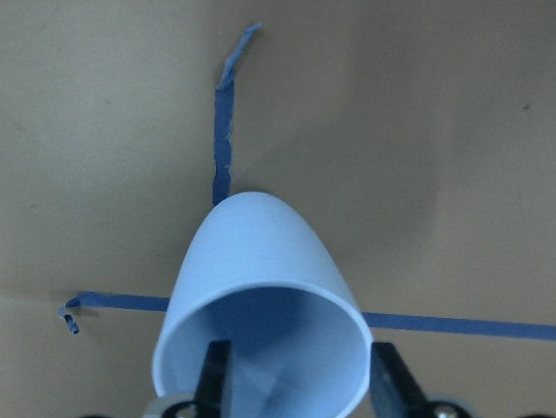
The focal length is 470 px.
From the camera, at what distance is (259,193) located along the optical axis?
10.19 inches

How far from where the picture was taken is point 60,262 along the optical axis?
279 millimetres

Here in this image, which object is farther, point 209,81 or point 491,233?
point 491,233

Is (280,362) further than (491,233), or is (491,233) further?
(491,233)

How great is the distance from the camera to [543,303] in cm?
28.2

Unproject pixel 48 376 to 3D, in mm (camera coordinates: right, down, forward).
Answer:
(-152, 111, 309)

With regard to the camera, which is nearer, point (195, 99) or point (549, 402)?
point (195, 99)

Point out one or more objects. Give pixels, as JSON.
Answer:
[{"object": "cup", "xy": [260, 322]}]

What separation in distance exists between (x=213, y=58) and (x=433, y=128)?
4.67 inches

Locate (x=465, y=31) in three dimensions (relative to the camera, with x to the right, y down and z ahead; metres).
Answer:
(0.091, -0.086, 0.230)

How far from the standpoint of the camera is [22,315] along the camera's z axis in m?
0.292

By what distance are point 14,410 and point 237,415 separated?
222mm

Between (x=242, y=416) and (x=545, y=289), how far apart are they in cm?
19.7

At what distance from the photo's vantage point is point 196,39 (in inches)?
9.18

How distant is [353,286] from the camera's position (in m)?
0.281

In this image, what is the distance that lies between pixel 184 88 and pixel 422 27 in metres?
0.121

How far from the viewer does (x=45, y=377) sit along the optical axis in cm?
30.9

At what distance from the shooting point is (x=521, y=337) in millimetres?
291
